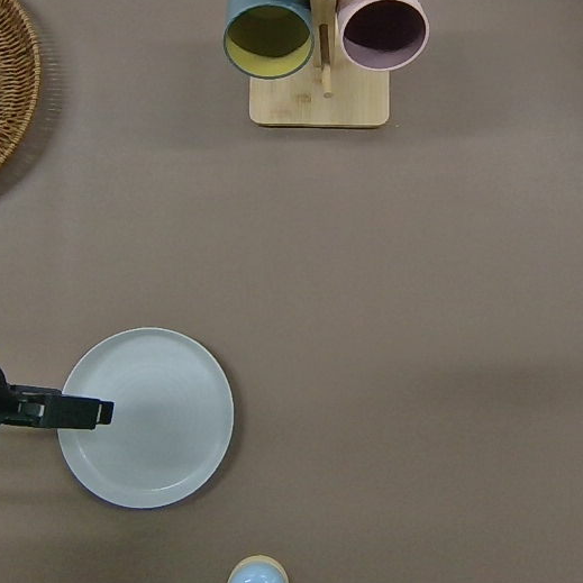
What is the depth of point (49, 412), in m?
0.660
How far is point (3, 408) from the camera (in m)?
0.655
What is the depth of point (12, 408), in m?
0.662
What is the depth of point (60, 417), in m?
0.669
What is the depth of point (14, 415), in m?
0.665
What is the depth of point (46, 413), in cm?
65.8
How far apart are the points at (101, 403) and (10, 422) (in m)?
0.083
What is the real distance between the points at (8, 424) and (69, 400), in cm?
6.2
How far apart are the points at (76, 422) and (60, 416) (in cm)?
1.8
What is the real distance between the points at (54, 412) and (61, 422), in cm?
1.2
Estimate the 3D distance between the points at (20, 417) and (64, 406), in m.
0.036
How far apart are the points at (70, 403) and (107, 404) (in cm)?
7.2
